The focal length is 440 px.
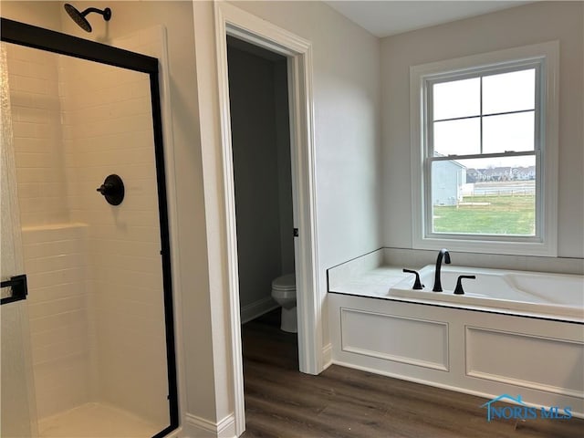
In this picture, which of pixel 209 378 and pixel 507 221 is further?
pixel 507 221

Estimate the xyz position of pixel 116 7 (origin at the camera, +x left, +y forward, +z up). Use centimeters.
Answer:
(91, 229, 109)

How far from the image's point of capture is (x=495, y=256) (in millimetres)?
3488

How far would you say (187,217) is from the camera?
216cm

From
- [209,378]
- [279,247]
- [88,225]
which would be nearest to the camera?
[209,378]

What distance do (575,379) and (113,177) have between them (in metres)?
2.70

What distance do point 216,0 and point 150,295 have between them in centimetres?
152

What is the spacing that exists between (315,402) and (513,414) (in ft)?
3.54

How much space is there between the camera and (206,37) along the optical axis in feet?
6.84

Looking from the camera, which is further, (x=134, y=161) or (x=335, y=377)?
(x=335, y=377)

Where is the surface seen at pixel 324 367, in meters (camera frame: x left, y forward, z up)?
(-0.22, 3.03, -1.01)

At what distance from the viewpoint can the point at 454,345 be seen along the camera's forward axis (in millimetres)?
2656

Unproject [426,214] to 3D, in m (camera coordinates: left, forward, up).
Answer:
(-1.16, 3.83, 0.04)

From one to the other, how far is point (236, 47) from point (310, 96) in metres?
1.54

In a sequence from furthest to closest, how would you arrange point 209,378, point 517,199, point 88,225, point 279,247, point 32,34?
1. point 279,247
2. point 517,199
3. point 88,225
4. point 209,378
5. point 32,34

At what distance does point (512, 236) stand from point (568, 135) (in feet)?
2.74

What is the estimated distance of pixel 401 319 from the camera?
9.34 ft

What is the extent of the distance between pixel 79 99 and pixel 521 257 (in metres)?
3.23

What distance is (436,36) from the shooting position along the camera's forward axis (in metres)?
3.59

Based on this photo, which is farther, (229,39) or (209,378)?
(229,39)

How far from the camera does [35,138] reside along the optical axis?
2.47 metres

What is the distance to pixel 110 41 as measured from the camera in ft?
7.68

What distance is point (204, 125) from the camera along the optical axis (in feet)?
6.81
